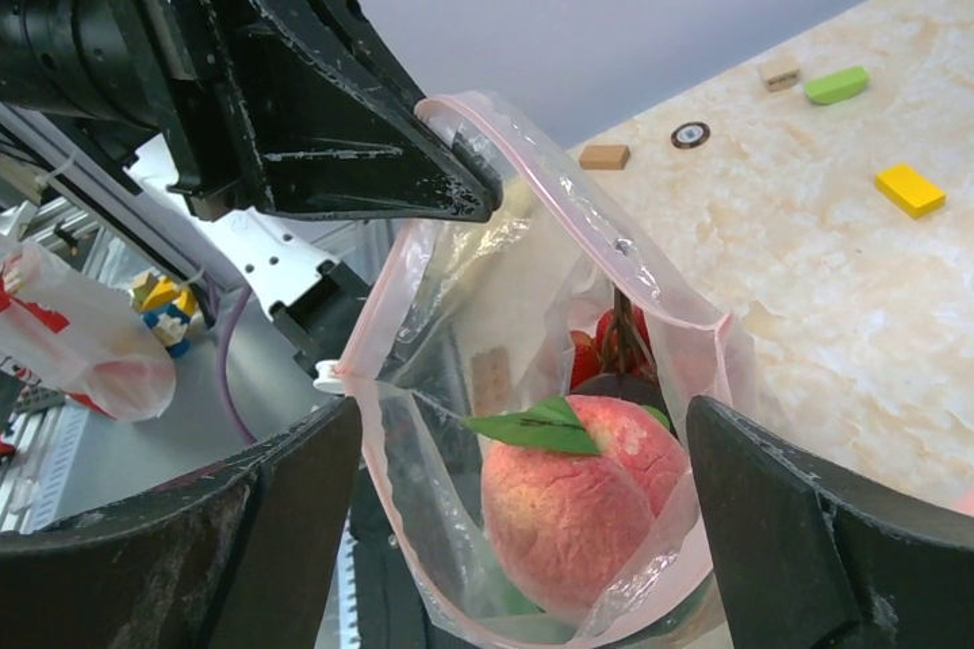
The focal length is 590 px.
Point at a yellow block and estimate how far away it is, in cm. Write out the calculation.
Pixel: (912, 192)
Edge pixels: (885, 170), (934, 209)
Apparent size = √((934 − 885)² + (209 − 170)²) = 63 px
True size ≈ 5.1 cm
Distance from the camera = focal length × true size / apparent size = 590 × 5.1 / 63 = 47.8 cm
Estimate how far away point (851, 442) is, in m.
0.373
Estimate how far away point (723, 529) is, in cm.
12.2
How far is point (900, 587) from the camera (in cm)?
6.4
